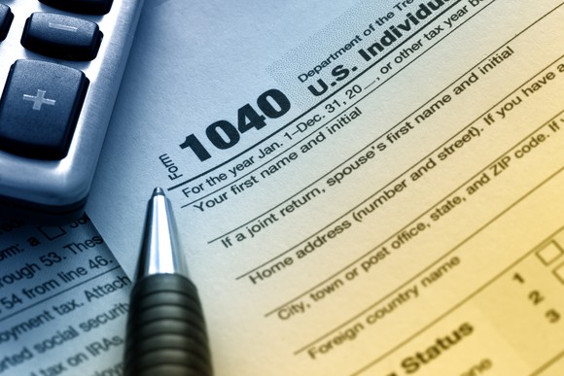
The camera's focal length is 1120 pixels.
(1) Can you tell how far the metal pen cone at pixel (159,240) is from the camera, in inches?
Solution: About 5.8 inches
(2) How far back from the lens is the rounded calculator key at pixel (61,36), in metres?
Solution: About 0.163 metres
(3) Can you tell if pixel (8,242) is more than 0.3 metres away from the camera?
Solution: No
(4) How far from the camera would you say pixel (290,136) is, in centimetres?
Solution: About 16.5 centimetres
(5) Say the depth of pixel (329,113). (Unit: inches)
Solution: About 6.6 inches
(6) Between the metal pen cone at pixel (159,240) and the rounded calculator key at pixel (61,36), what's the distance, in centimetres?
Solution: About 3.6 centimetres
